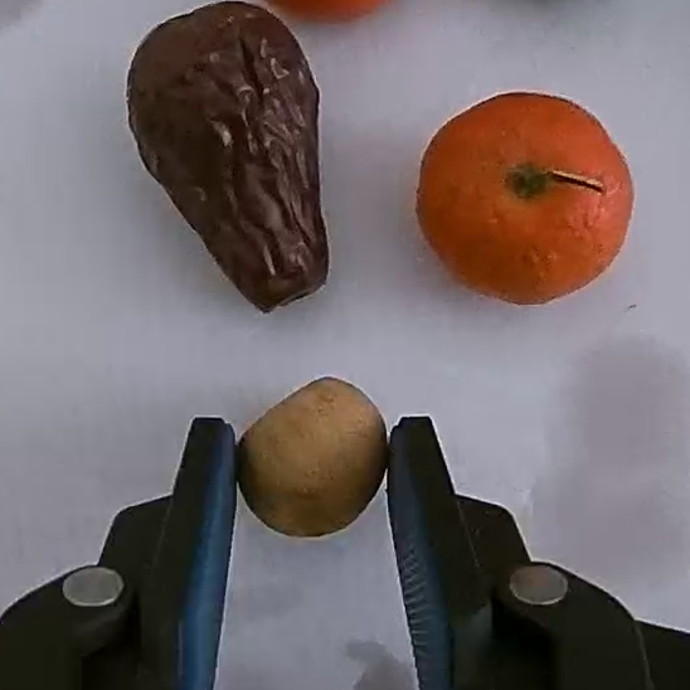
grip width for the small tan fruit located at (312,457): 2.7 centimeters
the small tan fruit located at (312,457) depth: 11.7 centimeters
